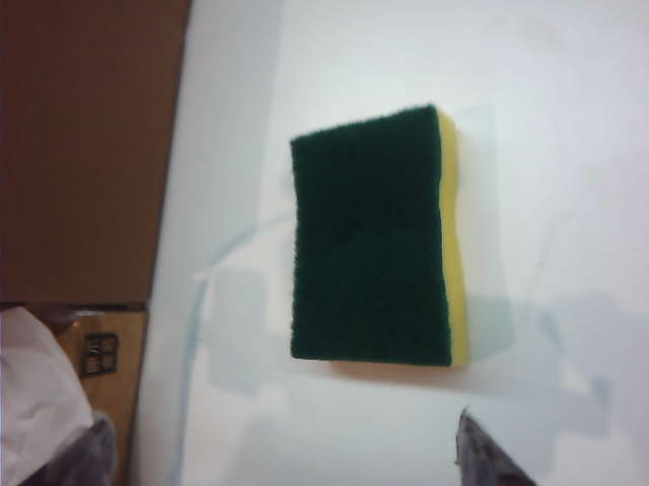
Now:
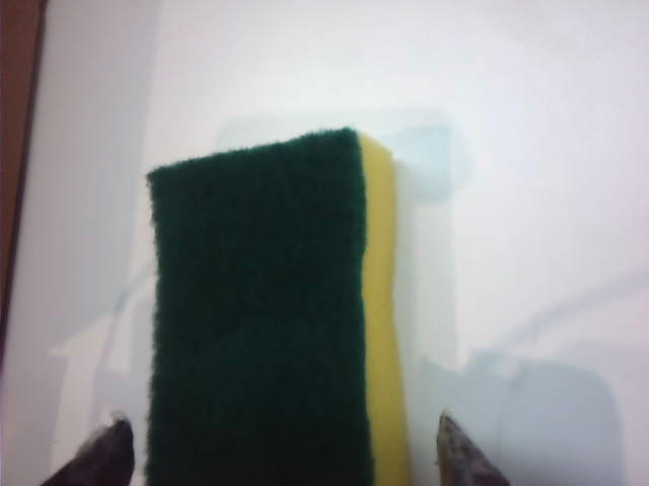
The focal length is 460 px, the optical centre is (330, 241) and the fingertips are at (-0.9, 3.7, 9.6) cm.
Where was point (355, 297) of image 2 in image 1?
[435, 207]
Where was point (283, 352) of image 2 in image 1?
[385, 248]
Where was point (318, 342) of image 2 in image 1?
[410, 238]
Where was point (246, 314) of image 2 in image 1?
[359, 226]
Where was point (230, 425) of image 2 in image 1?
[349, 296]
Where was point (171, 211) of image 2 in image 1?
[306, 164]
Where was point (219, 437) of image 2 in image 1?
[342, 304]
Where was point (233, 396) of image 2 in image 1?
[351, 278]
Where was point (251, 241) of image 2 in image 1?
[363, 179]
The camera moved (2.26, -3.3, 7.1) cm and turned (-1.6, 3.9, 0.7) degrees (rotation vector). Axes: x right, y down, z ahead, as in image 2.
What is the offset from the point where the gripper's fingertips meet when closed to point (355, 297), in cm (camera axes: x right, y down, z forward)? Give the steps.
Same point in image 1: (435, 207)
Lens distortion: small
Corrected for the turn = (435, 207) rotated by (1.6, -3.9, -0.7) degrees = (402, 193)
Disparity in y = 193 − 297 = -104 px
Pixels from centre = 193 − 241 = -48 px
Depth = (focal length × move down − pixels from centre × move ahead) / disparity = (460 × (-3.3) − (-48) × 7.1) / (-104) = (-1518 − (-340.8)) / (-104) = -1177.2 / (-104) = 11.3 cm
Right of the camera = (x − centre x) × depth / focal length = (355 − 330) × 11.3 / 460 = 0.6 cm
Down from the camera = (y − centre y) × depth / focal length = (297 − 241) × 11.3 / 460 = 1.4 cm
Offset = (right, down, depth) − fingertips = (0.6, 1.4, 11.3) − (-0.9, 3.7, 9.6) = (1.5, -2.3, 1.7) cm
Between the fingers? no
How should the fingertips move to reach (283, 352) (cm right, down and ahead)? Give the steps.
Same point in image 1: (385, 248)
Lens distortion: small
Corrected for the turn = (385, 248) rotated by (1.6, -3.9, -0.7) degrees = (353, 235)
Disparity in y = 235 − 352 = -117 px
Pixels from centre = 235 − 241 = -6 px
Depth = (focal length × move down − pixels from centre × move ahead) / disparity = (460 × (-3.3) − (-6) × 7.1) / (-117) = (-1518 − (-42.6)) / (-117) = -1475.4 / (-117) = 12.6 cm
Right of the camera = (x − centre x) × depth / focal length = (283 − 330) × 12.6 / 460 = -1.3 cm
Down from the camera = (y − centre y) × depth / focal length = (352 − 241) × 12.6 / 460 = 3.0 cm
Offset = (right, down, depth) − fingertips = (-1.3, 3.0, 12.6) − (-0.9, 3.7, 9.6) = (-0.4, -0.7, 3.0) cm
Between the fingers? no
